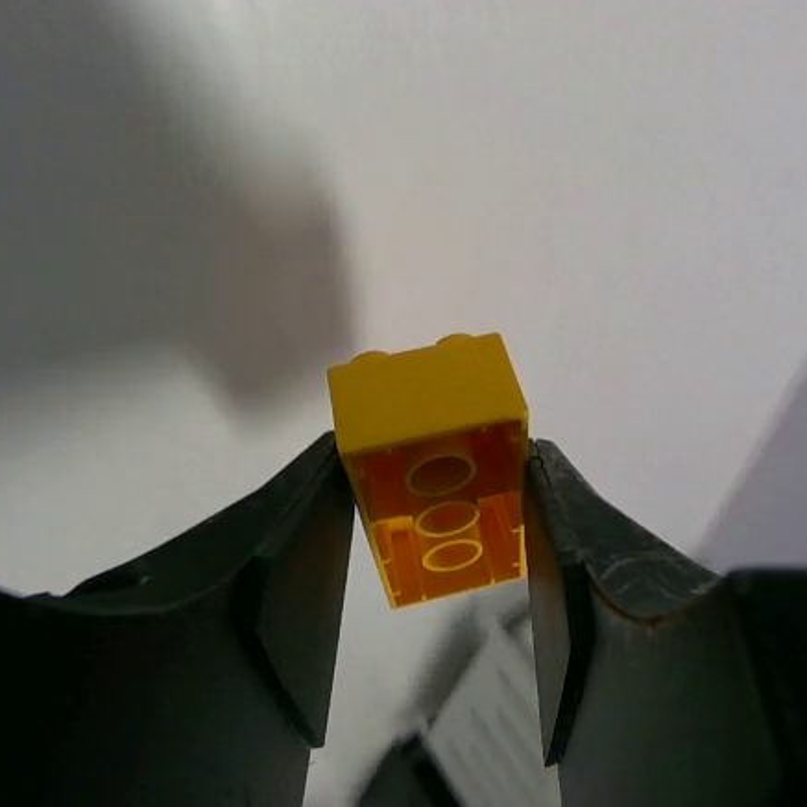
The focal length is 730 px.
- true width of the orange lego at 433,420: 0.032 m
